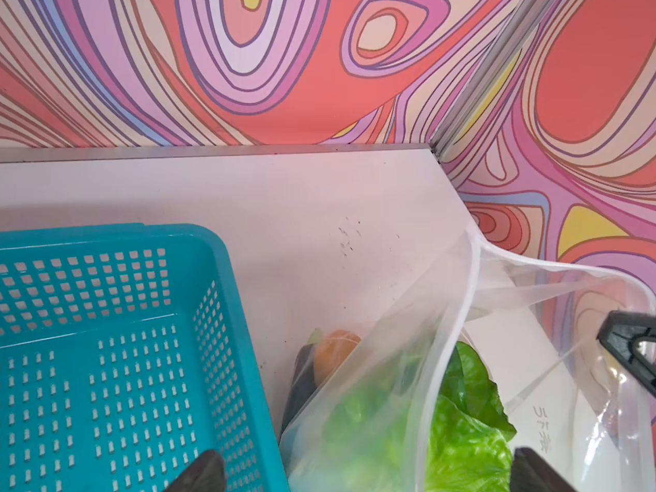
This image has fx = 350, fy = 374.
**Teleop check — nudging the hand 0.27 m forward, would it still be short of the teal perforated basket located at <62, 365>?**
No

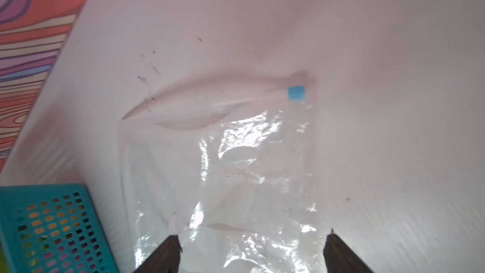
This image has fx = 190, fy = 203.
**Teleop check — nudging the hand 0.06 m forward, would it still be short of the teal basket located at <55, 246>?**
Yes

